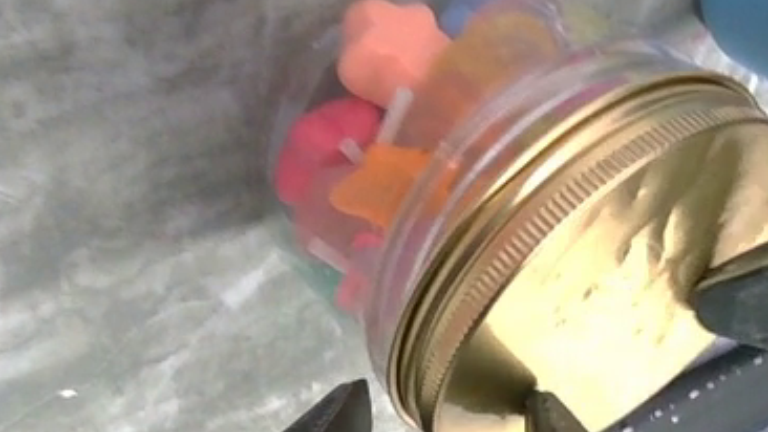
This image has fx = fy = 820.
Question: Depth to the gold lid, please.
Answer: approximately 5.0 inches

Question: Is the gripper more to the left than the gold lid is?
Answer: yes

